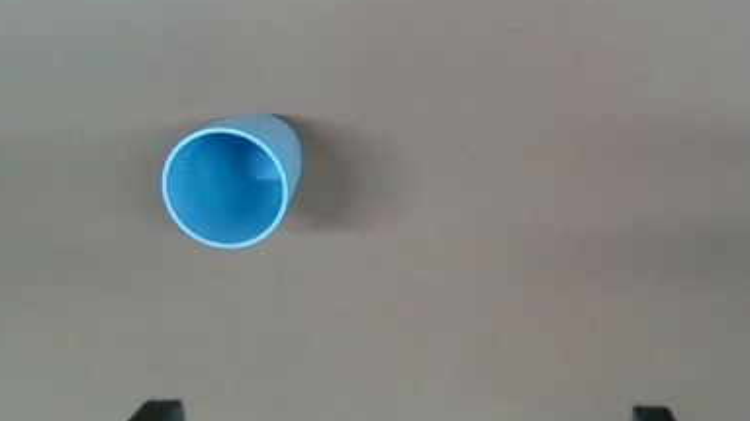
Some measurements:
How wide should I open the fingers to get around the light-blue cup located at (232, 175)? Answer: 83 mm
